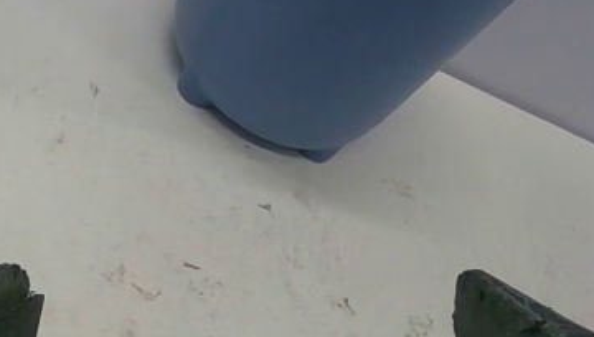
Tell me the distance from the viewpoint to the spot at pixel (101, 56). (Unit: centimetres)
55.1cm
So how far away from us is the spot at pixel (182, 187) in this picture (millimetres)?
516mm
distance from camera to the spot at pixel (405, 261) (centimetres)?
59.5cm
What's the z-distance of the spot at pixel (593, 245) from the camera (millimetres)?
769mm
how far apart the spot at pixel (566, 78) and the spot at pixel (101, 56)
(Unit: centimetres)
54.8cm
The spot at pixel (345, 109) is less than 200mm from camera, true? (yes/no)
no
